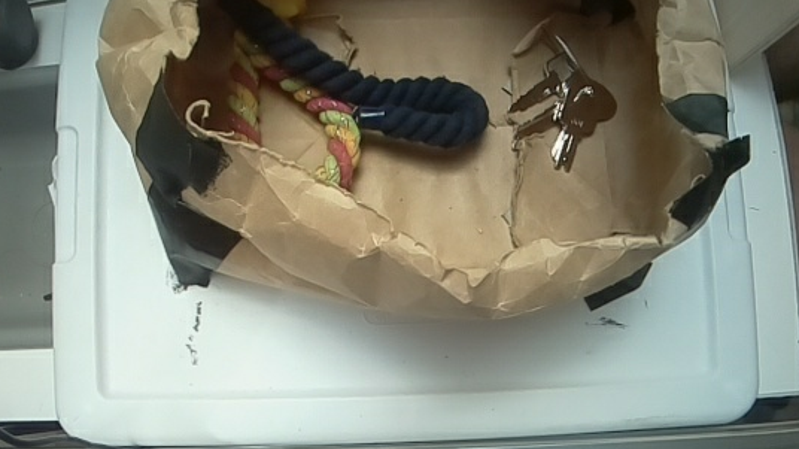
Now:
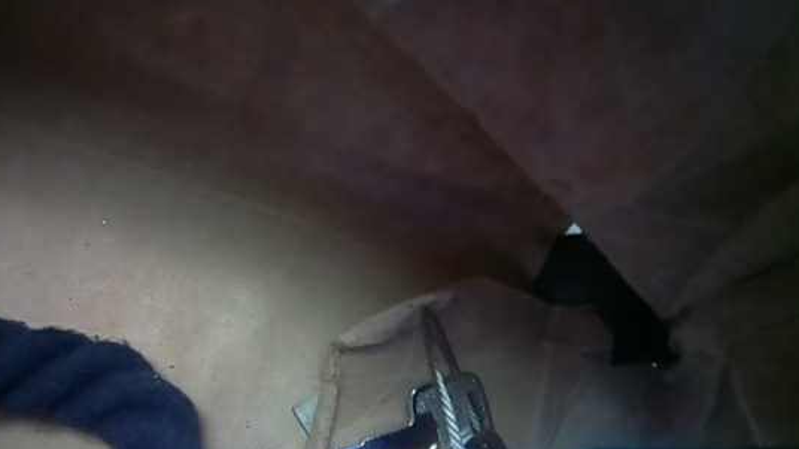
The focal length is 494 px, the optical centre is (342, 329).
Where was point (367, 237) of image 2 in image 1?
[507, 16]
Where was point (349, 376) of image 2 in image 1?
[520, 65]
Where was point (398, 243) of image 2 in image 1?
[520, 14]
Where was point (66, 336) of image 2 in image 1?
[424, 78]
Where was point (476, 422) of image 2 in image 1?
[572, 69]
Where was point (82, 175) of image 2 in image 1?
[395, 29]
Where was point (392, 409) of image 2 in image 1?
[539, 73]
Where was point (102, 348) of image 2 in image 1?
[436, 80]
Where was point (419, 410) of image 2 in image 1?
[549, 70]
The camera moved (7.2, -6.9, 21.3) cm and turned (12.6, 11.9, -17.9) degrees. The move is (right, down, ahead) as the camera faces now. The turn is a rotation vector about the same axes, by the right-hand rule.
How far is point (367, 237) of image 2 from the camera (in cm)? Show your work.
Same point in image 1: (507, 16)
Lens distortion: too large to triangulate
Depth: about 12.2 cm
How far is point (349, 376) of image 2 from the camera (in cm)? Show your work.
Same point in image 1: (520, 65)
Lens distortion: too large to triangulate
Depth: about 11.0 cm
